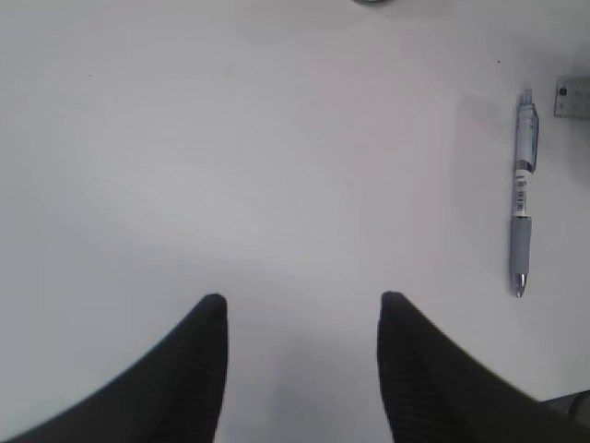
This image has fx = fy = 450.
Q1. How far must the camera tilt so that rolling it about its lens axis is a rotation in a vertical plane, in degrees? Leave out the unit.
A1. 82

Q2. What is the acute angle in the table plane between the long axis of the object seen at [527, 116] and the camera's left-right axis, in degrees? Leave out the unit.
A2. 83

